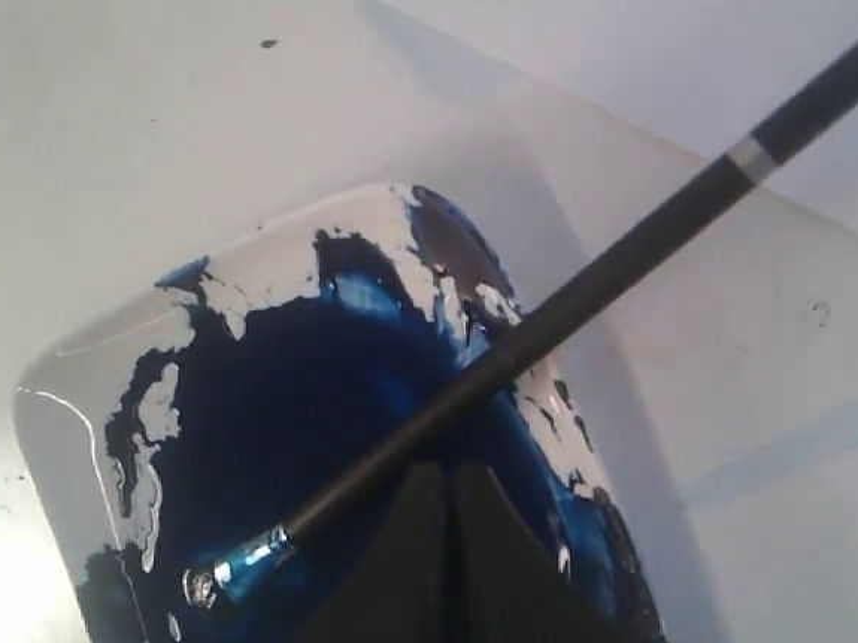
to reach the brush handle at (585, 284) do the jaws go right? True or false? True
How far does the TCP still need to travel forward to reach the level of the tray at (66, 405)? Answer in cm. 17.7 cm
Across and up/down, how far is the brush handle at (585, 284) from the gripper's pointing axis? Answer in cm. 3.6 cm right, then 2.0 cm up
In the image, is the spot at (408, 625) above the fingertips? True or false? False
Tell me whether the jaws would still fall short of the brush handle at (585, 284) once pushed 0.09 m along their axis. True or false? False
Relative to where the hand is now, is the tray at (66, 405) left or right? Left
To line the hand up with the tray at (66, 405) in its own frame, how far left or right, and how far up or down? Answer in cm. 15.2 cm left, then 6.4 cm down
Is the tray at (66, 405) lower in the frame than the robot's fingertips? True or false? False
